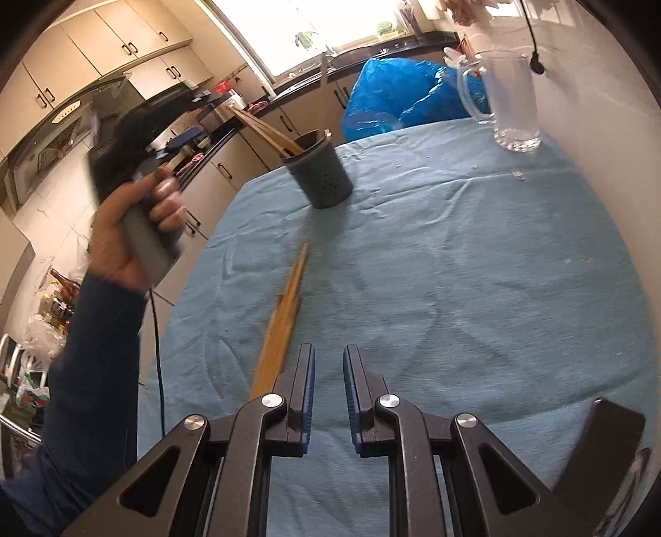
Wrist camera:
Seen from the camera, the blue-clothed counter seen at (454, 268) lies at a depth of 22 centimeters.
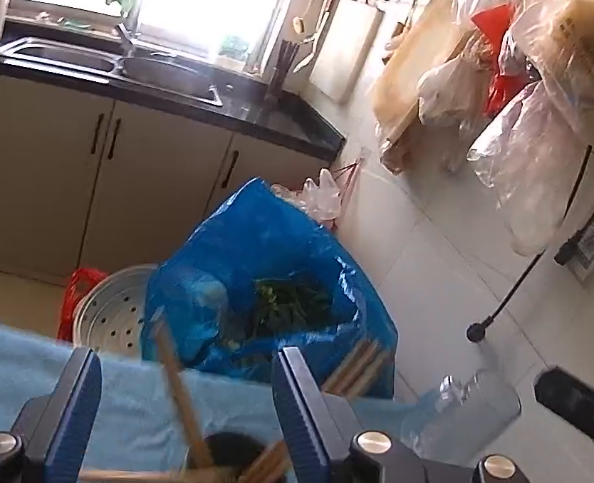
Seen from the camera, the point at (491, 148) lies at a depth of 61 centimeters.
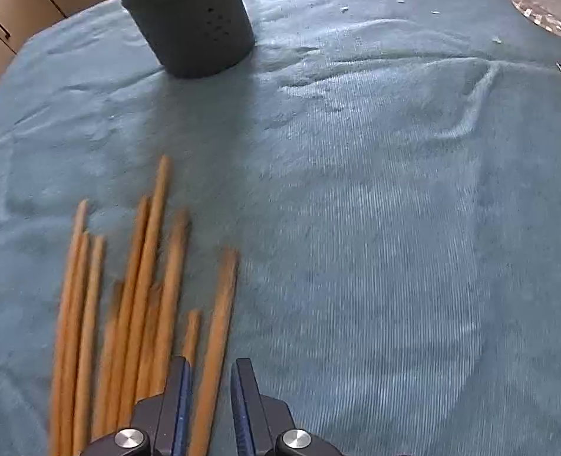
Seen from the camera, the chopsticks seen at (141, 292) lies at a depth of 17 centimeters.
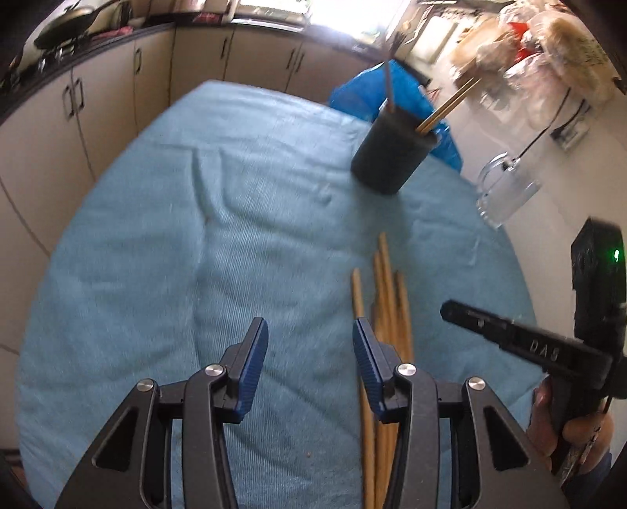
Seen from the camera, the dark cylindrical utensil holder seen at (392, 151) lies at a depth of 24 centimeters.
